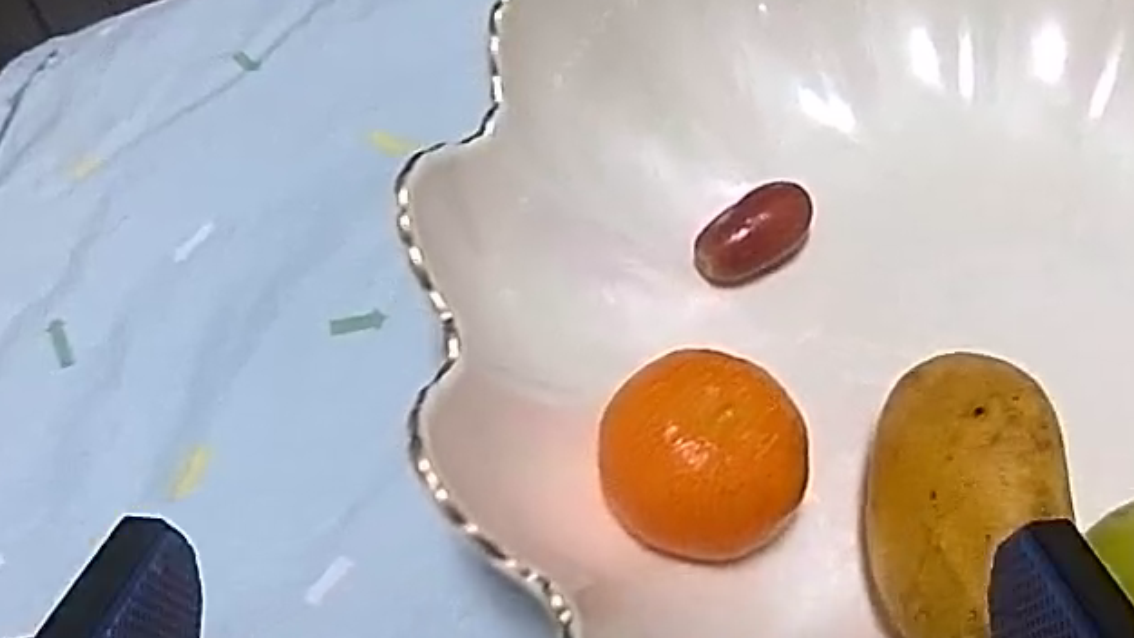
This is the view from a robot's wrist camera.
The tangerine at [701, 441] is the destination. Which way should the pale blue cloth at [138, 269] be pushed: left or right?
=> right
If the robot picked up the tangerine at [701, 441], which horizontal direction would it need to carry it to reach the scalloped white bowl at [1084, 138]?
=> right
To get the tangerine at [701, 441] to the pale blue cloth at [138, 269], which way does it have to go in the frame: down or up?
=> up
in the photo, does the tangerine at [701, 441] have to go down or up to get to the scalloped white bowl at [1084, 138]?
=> up
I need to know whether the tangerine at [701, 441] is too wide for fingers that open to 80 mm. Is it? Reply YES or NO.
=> NO
